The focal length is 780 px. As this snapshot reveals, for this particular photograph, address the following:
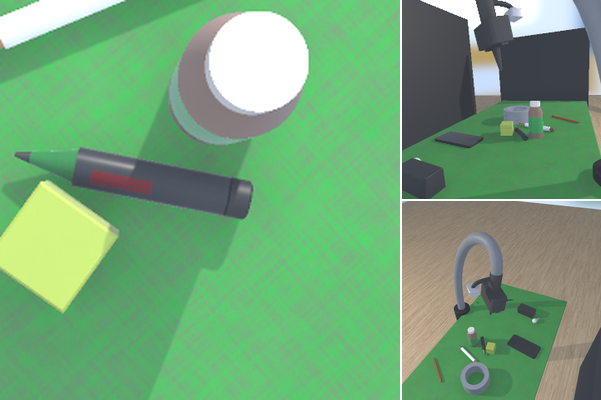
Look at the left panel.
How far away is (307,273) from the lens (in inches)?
13.61

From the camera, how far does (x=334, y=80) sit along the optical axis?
34.4cm

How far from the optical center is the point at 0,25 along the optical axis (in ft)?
1.039

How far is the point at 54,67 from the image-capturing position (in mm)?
332

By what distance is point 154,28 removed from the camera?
335 mm

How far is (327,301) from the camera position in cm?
34.7

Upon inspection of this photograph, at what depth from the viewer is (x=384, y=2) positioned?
345mm

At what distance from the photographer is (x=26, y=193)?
33.2 centimetres

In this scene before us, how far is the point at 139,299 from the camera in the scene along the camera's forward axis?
0.339 meters
